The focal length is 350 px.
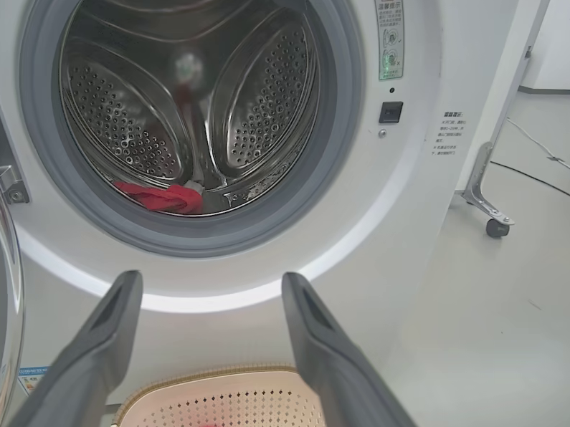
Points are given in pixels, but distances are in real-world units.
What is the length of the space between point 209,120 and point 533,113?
2453 mm

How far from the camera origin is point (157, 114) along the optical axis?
654mm

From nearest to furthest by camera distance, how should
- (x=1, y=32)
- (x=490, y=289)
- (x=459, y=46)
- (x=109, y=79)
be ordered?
(x=1, y=32), (x=459, y=46), (x=109, y=79), (x=490, y=289)

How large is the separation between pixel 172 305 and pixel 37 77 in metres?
0.283

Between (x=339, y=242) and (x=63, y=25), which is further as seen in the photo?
(x=339, y=242)

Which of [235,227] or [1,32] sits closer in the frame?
[1,32]

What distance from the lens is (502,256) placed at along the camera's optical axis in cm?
103.6

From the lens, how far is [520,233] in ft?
3.793

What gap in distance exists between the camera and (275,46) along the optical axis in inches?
24.45

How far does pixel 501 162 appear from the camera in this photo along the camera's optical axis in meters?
1.673

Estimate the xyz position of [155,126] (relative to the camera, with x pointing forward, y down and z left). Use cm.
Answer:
(66.5, -17.0, 24.9)

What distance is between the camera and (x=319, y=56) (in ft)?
1.159

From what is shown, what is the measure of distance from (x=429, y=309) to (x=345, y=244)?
48.1cm

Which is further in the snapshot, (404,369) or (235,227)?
(404,369)

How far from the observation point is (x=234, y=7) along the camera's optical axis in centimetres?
56.7

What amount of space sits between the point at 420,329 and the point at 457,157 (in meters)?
0.469

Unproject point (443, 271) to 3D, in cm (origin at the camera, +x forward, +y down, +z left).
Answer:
(94.6, 15.1, -39.3)

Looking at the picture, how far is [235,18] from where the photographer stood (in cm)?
58.0

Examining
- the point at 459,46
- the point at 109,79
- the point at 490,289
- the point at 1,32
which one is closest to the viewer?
the point at 1,32

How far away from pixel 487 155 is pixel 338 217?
913 millimetres

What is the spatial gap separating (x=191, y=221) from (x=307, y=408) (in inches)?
11.79

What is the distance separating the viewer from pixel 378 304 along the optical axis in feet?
1.631

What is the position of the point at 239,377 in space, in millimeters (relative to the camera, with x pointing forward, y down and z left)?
(445, 220, 59)
